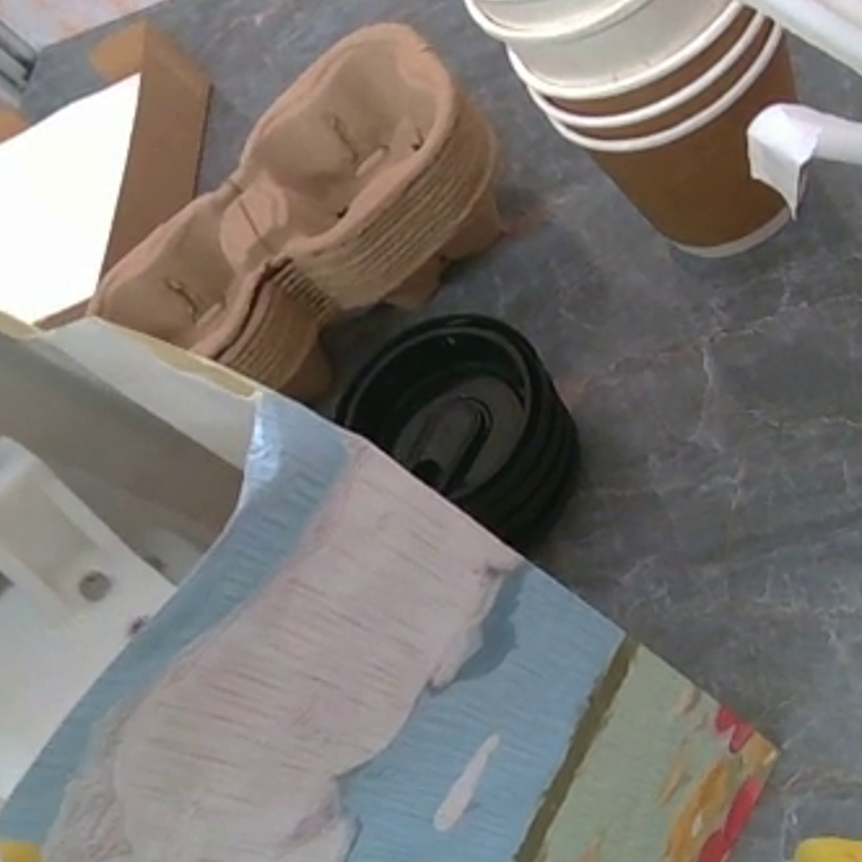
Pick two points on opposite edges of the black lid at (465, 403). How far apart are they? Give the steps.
Real size ≈ 9.2 cm
Edges: (386, 347), (572, 479)
Size in the image = √((572 − 386)² + (479 − 347)²) = 228 px
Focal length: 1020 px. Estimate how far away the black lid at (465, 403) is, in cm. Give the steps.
Distance = focal length × real size / size in the image = 1020 × 9.2 / 228 = 41.2 cm
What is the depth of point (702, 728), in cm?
28.2
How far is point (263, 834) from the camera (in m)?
0.170
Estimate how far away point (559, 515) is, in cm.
40.8
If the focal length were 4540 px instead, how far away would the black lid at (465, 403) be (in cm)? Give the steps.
Distance = focal length × real size / size in the image = 4540 × 9.2 / 228 = 183.2 cm
